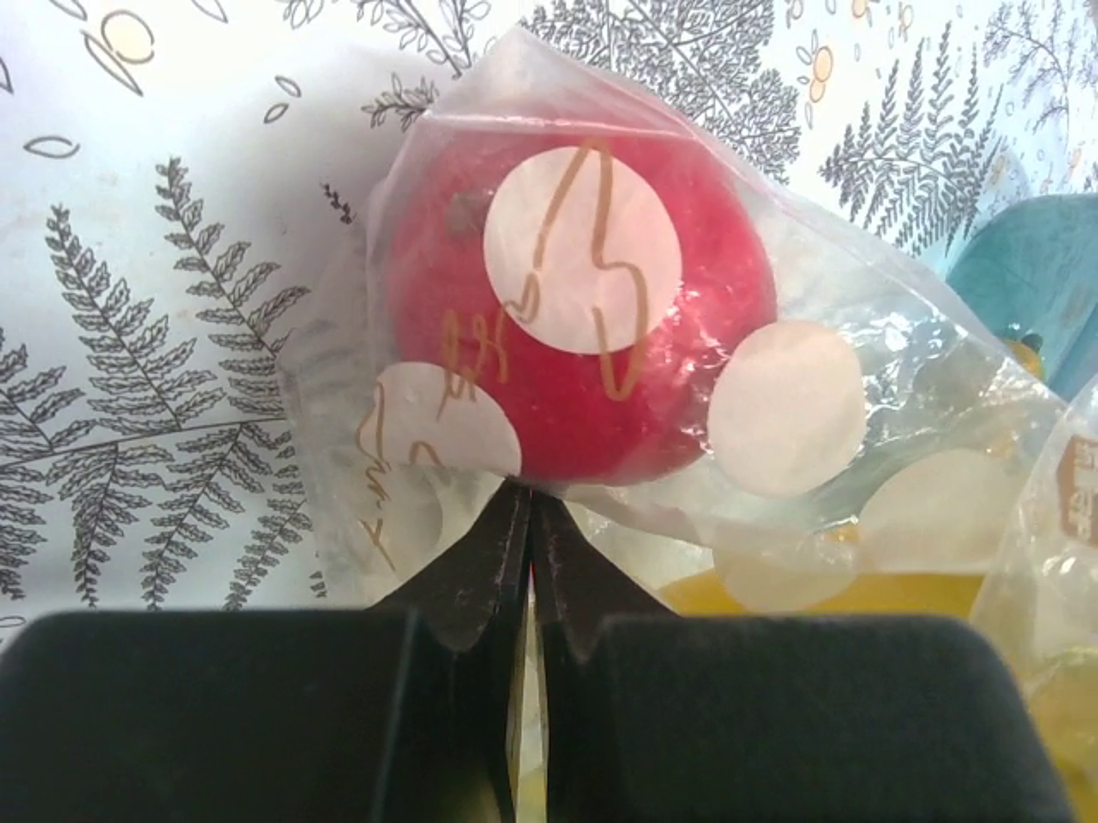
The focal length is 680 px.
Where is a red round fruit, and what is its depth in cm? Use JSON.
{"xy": [596, 420], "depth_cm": 10.0}
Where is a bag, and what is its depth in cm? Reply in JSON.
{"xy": [577, 304], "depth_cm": 9.6}
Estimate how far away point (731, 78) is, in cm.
19.5
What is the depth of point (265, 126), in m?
0.12
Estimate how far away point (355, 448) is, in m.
0.16
